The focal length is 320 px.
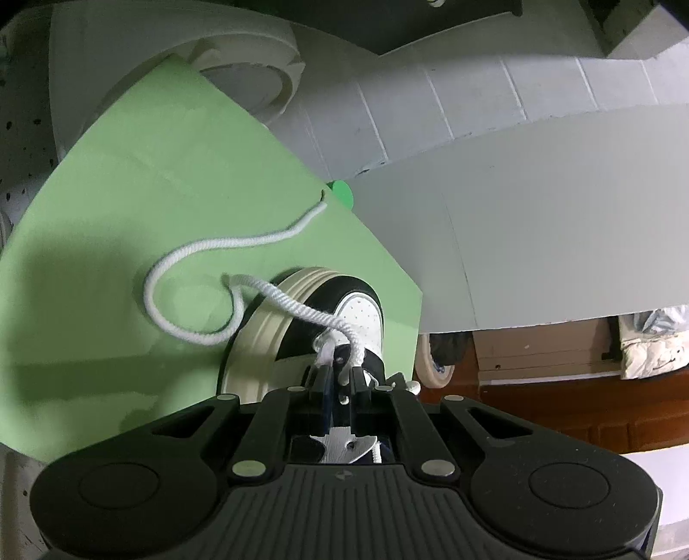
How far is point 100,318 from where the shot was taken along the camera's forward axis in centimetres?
14.4

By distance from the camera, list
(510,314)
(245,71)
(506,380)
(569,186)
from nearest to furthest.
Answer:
1. (245,71)
2. (569,186)
3. (510,314)
4. (506,380)

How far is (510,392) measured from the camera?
1.910 metres

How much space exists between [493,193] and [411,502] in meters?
0.408

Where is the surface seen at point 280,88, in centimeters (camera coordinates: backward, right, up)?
(-35.8, -8.7, 28.6)

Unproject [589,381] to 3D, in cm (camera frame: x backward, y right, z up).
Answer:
(-157.4, 157.5, -52.4)

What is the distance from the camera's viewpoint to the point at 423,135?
38.0 centimetres

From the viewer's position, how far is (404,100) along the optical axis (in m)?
0.367

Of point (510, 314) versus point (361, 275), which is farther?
point (510, 314)

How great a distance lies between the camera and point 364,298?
23.2 centimetres

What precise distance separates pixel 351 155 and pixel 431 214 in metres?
0.148

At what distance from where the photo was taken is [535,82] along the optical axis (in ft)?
0.886

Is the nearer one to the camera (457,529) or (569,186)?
(457,529)

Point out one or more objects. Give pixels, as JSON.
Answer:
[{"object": "lace", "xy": [241, 242]}, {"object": "shoe", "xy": [347, 315]}]

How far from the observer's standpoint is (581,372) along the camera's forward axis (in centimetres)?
160.7

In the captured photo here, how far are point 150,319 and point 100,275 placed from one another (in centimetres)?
4.3

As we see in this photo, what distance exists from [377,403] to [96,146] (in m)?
0.219

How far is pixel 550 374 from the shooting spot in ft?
5.705
